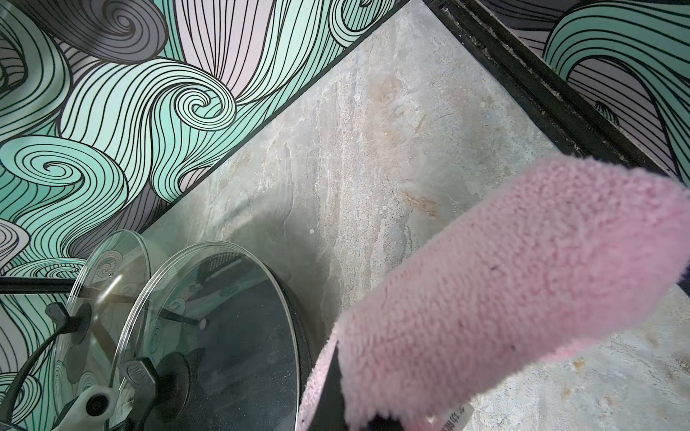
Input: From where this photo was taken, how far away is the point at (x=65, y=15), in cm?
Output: 31.9
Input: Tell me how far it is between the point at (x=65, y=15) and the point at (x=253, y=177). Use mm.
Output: 300
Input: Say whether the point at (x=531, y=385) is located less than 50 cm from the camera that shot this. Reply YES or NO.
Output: YES
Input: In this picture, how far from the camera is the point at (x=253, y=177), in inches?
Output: 18.6
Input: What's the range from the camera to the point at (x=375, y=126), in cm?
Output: 37.6
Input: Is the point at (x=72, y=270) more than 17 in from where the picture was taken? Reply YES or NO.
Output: YES
